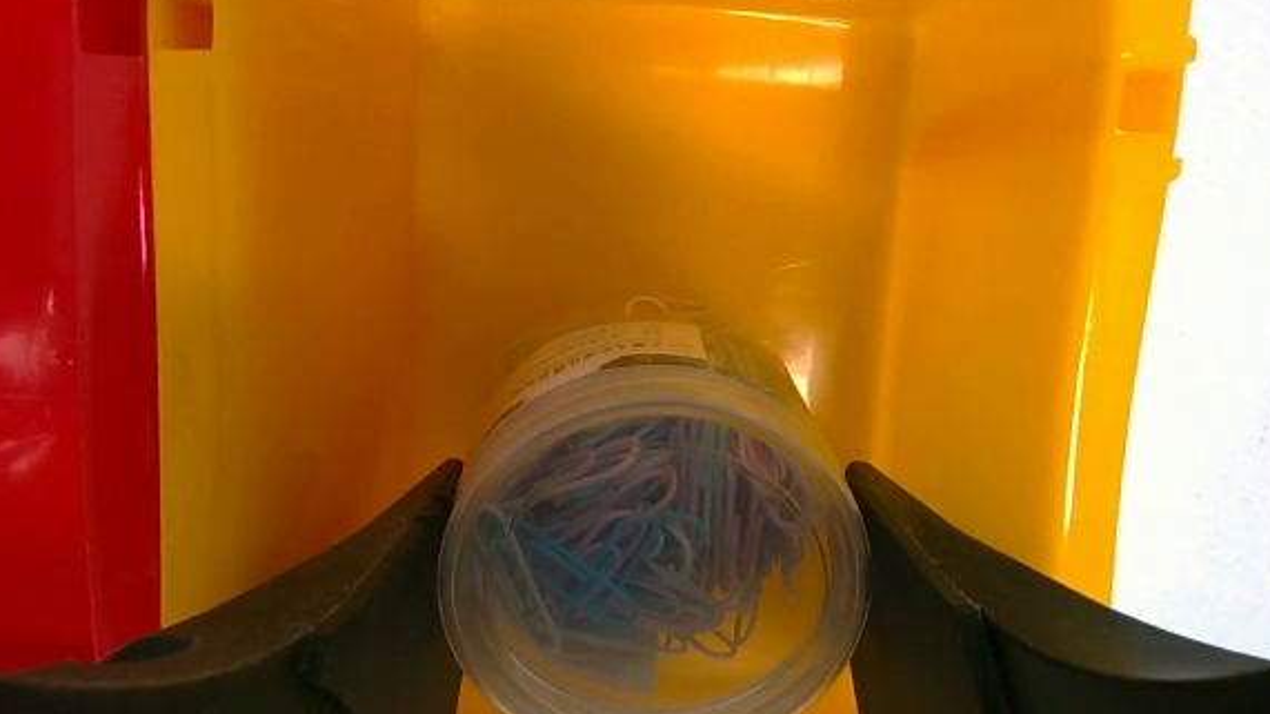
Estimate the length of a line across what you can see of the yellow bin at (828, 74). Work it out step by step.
Physical size ~ 11.9 cm
Edge pixels: (156, 213), (1159, 213)
Size in the image = 1159 - 156 = 1003 px
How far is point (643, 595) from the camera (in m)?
0.118
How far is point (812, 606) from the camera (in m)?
0.117
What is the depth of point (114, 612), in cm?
10.9
